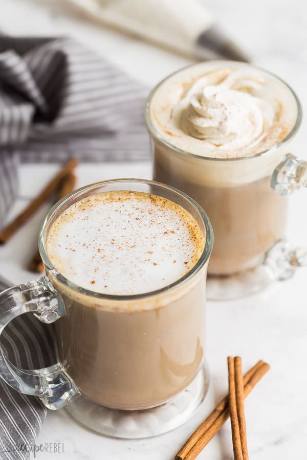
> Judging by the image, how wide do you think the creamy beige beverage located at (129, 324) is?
6.2 cm
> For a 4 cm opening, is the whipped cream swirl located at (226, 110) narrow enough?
no
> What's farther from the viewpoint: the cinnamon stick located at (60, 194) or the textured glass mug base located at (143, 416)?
the cinnamon stick
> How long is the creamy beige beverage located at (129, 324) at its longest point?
9.7 cm
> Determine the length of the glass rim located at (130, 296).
7.5 cm
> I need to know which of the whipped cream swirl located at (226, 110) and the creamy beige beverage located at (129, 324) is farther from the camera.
the whipped cream swirl
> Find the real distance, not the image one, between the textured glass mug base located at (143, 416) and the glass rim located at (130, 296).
8.9 cm
